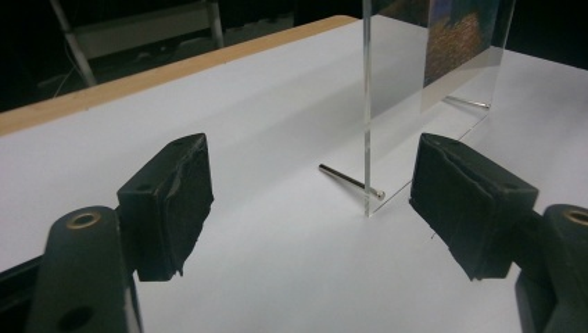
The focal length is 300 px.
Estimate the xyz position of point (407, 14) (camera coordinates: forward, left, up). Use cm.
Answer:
(19.5, -7.5, 9.9)

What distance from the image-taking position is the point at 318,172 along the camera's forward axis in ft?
0.926

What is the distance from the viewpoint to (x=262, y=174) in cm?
28.0

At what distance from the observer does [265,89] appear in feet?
1.322

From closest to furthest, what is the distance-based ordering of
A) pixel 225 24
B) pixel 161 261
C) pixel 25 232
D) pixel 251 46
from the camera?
pixel 161 261
pixel 25 232
pixel 251 46
pixel 225 24

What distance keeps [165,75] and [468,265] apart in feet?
1.628

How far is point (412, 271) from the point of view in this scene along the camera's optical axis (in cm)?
20.8

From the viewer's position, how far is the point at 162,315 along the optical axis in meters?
0.184

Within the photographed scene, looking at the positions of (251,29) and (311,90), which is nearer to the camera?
(311,90)

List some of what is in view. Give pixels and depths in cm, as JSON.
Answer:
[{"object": "metal pin", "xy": [351, 182], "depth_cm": 27.0}]

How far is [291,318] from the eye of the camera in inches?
7.24

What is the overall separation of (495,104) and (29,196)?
519 mm

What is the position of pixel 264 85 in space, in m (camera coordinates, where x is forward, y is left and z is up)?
(0.412, 0.039, 0.110)

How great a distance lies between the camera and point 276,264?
0.211m

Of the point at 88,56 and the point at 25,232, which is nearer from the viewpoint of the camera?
the point at 25,232

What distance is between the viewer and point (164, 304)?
7.45 inches

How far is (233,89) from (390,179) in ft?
0.791

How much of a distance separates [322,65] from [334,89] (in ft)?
0.263
